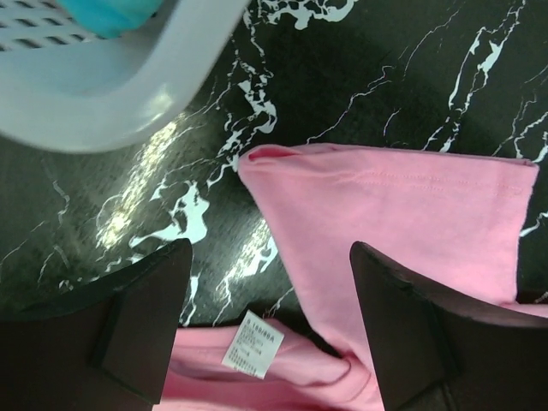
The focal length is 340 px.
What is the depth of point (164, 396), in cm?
20.3
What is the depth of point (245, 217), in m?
0.207
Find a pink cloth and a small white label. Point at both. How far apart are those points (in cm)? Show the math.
Pink cloth: pixel (442, 213), depth ~ 21.2 cm
Small white label: pixel (252, 351), depth ~ 21.5 cm
Offset across the image ~ 15.1 cm
Depth offset = 21.5 - 21.2 = 0.3 cm
Distance = sqrt(offset across the image**2 + depth offset**2) = sqrt(15.1**2 + 0.3**2) = 15.1 cm
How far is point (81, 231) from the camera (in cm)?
20.3
